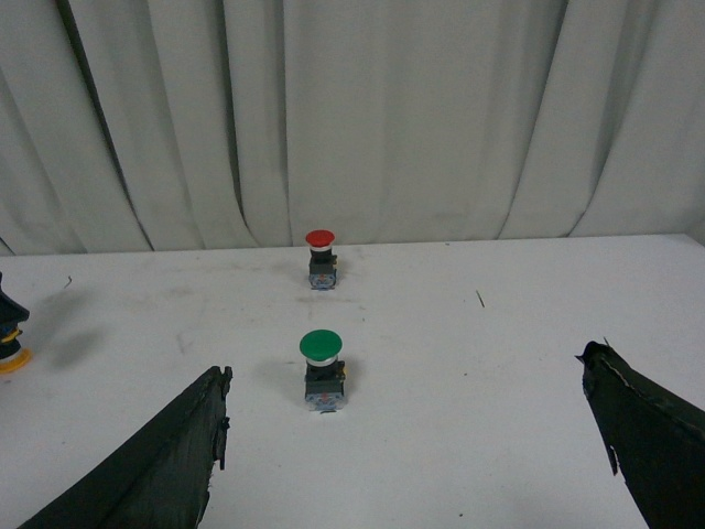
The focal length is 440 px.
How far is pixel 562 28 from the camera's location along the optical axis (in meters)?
0.521

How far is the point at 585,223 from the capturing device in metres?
0.697

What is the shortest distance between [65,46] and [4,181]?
240mm

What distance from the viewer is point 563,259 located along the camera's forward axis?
0.660 meters

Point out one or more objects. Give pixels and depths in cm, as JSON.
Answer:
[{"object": "green button", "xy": [321, 369], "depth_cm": 39.3}]

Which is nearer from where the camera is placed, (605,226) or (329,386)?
(329,386)

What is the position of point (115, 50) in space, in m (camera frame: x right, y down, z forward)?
(-0.294, -0.271, 0.536)

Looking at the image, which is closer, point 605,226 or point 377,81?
point 377,81

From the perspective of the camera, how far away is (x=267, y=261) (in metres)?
0.680

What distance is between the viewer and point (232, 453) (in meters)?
0.388

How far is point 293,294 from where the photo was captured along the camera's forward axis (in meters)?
0.600

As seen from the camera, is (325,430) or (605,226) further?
(605,226)

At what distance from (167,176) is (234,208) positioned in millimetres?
103

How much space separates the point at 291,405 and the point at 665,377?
387 millimetres

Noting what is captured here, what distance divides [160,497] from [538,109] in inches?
25.23

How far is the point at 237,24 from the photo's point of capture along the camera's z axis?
1.699 feet

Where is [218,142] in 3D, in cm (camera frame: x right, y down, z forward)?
(-18.3, -17.3, 59.4)

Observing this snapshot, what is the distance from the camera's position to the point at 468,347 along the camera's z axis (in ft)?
1.634
